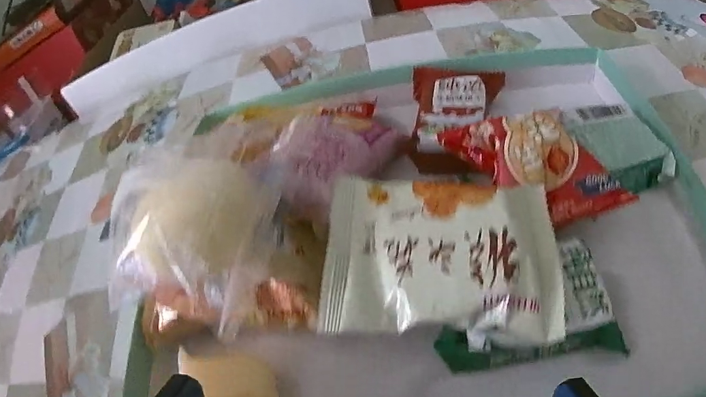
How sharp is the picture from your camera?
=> Somewhat blurry and soft
Test: the pale green packet at column 442, row 266 width greater than 2 cm? (Y/N)
=> Y
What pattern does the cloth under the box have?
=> It has a checked pattern of pale and greyish-beige squares, some with printed pictures.
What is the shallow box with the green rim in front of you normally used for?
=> It is normally used for holding or storing small items together.
